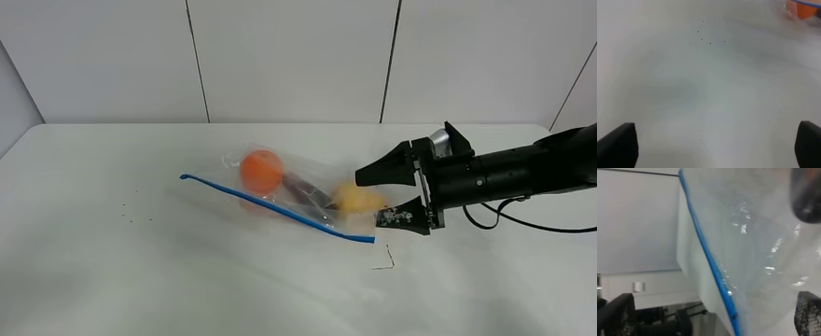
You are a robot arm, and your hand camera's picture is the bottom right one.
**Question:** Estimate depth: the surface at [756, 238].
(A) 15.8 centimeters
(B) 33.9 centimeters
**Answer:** (B)

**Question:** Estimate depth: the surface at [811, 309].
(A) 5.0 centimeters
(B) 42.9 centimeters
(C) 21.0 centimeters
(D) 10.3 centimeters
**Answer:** (D)

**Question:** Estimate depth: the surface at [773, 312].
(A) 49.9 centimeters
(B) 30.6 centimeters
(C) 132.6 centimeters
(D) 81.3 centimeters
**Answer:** (B)

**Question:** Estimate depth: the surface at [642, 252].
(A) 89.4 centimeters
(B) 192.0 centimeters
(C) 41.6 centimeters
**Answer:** (A)

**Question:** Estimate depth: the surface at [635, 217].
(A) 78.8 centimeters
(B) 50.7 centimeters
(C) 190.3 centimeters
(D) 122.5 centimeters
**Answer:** (A)

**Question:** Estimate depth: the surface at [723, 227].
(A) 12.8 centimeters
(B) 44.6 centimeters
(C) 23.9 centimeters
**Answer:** (B)

